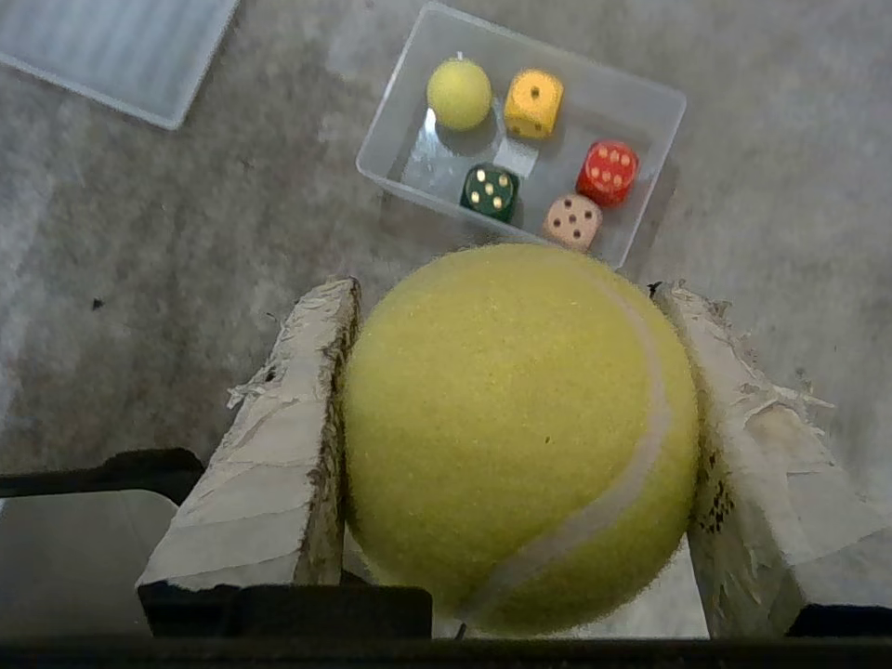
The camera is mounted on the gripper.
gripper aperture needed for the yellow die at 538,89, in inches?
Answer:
2.0 inches
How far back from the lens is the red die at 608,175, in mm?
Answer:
564 millimeters
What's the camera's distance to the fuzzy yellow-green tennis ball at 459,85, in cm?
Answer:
57.1 centimeters
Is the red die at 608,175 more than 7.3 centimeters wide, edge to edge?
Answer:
no
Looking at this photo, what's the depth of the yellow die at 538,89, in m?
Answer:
0.573 meters
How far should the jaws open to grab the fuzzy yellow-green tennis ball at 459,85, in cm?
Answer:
6.2 centimeters
